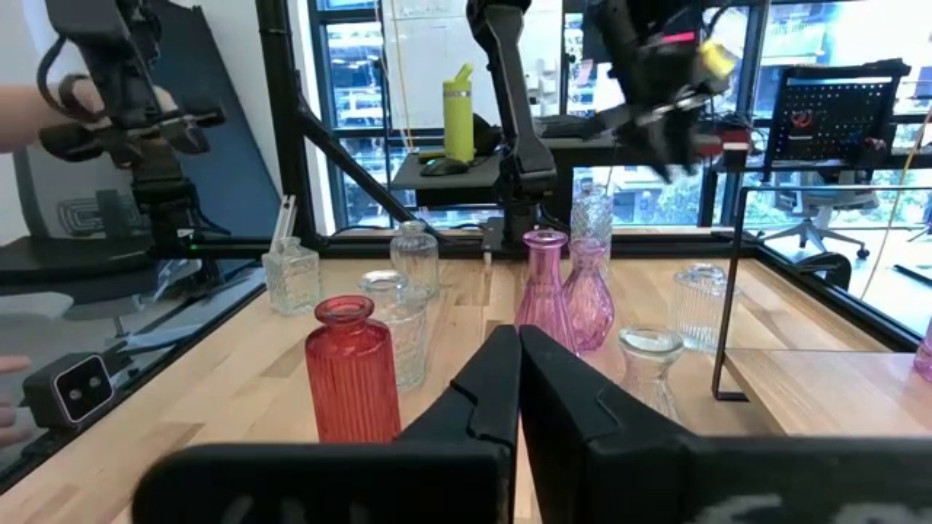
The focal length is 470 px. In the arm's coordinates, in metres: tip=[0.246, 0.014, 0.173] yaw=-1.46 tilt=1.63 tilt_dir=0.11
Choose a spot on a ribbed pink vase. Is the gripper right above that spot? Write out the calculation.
Ribbed pink vase: pixel (542, 312)
Going straight down, the gripper lands: below the picture
Offset right in the picture ≈ 0.041 m
Offset up in the picture ≈ 0.256 m
Picture right, in the arm's axes = (cos(yaw), sin(yaw)) = (cos(-1.46), sin(-1.46)) = (0.111, -0.994)
Picture up, in the arm's axes = (-sin(yaw), cos(yaw)) = (0.994, 0.111)
Move = offset right × picture right + offset up × picture up = 0.041 × (0.111, -0.994) + 0.256 × (0.994, 0.111) = (0.259, -0.012) m
Goal = tip + move = (0.246, 0.014) + (0.259, -0.012) = (0.505, 0.002) m
Distance to move = √(0.259² + (-0.012)²) = 0.259 m
Lined up (within 0.02 m)? 0.259 ≥ 0.02, so no
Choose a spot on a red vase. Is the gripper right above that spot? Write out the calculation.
Red vase: pixel (347, 347)
Going straight down, the gripper lands: below the picture
Offset right in the picture ≈ -0.087 m
Offset up in the picture ≈ 0.149 m
Picture right, in the arm's axes = (cos(yaw), sin(yaw)) = (cos(-1.46), sin(-1.46)) = (0.111, -0.994)
Picture up, in the arm's axes = (-sin(yaw), cos(yaw)) = (0.994, 0.111)
Move = offset right × picture right + offset up × picture up = -0.087 × (0.111, -0.994) + 0.149 × (0.994, 0.111) = (0.138, 0.103) m
Goal = tip + move = (0.246, 0.014) + (0.138, 0.103) = (0.384, 0.117) m
Distance to move = √(0.138² + 0.103²) = 0.172 m
Lined up (within 0.02 m)? 0.172 ≥ 0.02, so no
